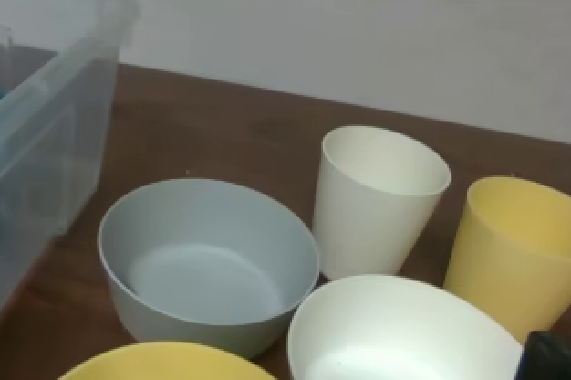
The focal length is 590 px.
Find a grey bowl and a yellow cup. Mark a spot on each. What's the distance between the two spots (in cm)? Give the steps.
Grey bowl: at (207, 249), depth ≈ 38.0 cm
Yellow cup: at (519, 212), depth ≈ 35.4 cm
Offset in the image plane ≈ 19.0 cm
Depth offset = 38.0 - 35.4 = 2.6 cm
Straight-line distance = √(offset in the image plane² + depth offset²) = √(19.0² + 2.6²) = 19.2 cm
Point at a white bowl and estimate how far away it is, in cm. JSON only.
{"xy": [405, 360], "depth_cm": 31.9}
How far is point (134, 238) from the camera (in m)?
0.35
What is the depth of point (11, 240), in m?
0.29
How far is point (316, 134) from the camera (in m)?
0.55
